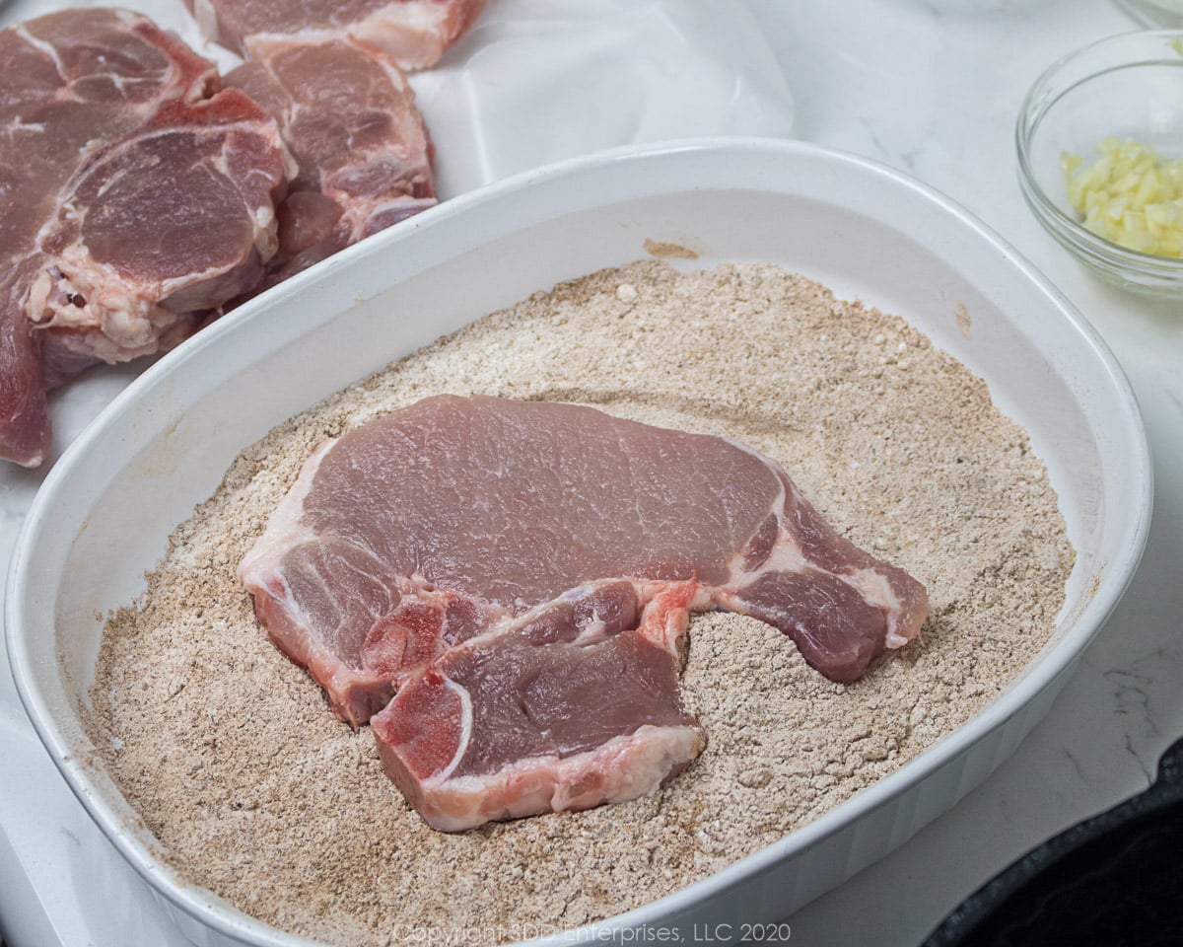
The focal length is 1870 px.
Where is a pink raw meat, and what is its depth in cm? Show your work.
Pixel: (546, 594)
Edges: (258, 604), (916, 585)
Size in the image = sqrt((916 - 258)^2 + (604 - 585)^2) = 658 px
Real size ≈ 17.0 cm
Distance from the camera = focal length * real size / size in the image = 1870 * 17.0 / 658 = 48.3 cm
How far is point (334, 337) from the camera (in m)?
0.533
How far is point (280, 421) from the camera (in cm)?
53.5
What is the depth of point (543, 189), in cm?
54.2
